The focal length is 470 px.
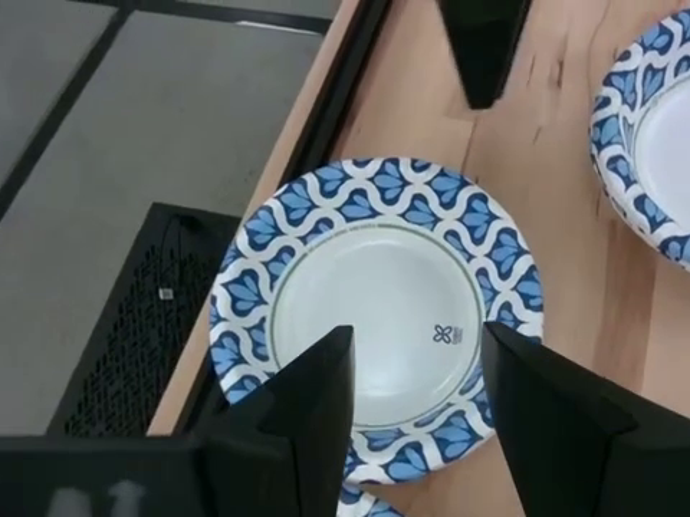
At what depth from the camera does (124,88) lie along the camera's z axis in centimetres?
162.6

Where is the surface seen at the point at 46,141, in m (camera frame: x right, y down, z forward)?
(-0.989, -0.389, 1.600)

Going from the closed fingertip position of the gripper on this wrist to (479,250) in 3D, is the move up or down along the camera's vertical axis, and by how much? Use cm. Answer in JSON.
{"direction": "up", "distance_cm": 2.5}

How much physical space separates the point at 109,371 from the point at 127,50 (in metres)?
1.479

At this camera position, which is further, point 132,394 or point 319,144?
point 132,394

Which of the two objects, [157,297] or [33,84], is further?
[33,84]

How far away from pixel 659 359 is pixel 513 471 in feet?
0.719

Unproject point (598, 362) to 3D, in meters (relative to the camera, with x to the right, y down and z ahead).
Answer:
(0.144, 0.059, 0.254)

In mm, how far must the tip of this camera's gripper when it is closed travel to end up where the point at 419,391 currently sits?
171

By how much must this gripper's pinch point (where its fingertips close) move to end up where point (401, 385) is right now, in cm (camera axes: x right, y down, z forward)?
(1.7, 5.4, 16.2)

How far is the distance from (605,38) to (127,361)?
2.038ft

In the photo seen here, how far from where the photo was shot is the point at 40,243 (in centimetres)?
143.8

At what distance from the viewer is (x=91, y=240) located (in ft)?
4.613

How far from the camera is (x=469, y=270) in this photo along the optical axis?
0.284 m

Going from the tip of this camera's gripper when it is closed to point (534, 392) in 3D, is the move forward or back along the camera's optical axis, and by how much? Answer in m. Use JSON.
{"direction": "back", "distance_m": 0.033}

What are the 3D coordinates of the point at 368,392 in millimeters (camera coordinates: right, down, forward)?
(14, 79, 272)

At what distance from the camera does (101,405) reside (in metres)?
0.591

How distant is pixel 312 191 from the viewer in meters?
0.292

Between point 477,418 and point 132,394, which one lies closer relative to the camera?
point 477,418

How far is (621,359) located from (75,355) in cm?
135.4

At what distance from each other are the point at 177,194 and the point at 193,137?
0.205 m

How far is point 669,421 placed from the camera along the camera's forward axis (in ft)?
0.190

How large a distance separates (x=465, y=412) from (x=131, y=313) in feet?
1.744

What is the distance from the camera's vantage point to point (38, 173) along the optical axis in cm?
155.2

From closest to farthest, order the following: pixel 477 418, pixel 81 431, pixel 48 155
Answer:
pixel 477 418 → pixel 81 431 → pixel 48 155

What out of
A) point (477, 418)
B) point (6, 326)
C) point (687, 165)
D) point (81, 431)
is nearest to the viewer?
point (477, 418)

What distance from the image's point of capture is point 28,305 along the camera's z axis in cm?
136.2
